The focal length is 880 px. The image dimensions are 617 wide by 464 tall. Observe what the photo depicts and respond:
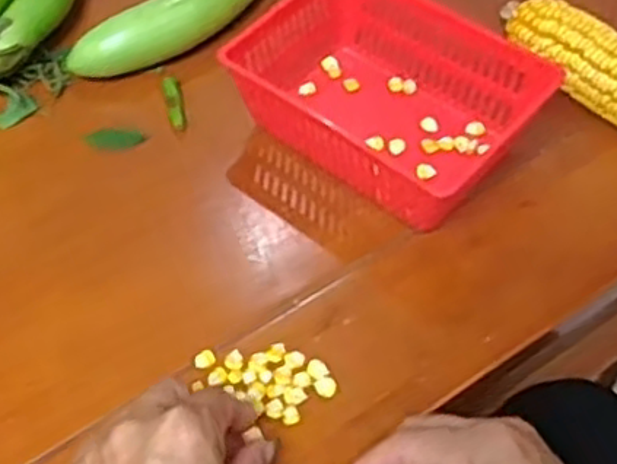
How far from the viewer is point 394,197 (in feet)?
1.616

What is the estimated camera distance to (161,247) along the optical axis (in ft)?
1.625

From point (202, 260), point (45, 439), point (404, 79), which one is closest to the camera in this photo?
point (45, 439)

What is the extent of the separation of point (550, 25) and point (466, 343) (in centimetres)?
20.6

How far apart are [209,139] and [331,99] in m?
0.080

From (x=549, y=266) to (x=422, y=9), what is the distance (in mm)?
162

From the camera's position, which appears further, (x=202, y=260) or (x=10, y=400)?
(x=202, y=260)

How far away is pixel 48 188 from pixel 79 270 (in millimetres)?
59

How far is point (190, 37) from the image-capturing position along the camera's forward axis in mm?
565

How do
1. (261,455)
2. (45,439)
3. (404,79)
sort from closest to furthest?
1. (261,455)
2. (45,439)
3. (404,79)

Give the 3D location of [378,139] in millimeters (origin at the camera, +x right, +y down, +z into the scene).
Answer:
(40, -54, 515)

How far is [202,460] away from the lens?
12.81 inches

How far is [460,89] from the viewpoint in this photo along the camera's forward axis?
0.525m

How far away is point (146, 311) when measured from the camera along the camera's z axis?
475 mm

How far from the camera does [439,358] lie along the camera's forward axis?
447 mm

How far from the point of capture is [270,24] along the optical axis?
0.501 m

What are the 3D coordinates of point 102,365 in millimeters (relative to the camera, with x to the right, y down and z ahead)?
(-108, 70, 457)

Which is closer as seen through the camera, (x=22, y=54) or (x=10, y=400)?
(x=10, y=400)

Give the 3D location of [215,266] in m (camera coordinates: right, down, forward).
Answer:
(-0.052, 0.019, 0.487)

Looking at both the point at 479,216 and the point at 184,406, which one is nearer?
the point at 184,406

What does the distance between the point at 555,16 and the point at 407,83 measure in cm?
9.5

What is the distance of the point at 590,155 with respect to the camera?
0.526 metres

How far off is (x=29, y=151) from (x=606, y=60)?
344 mm
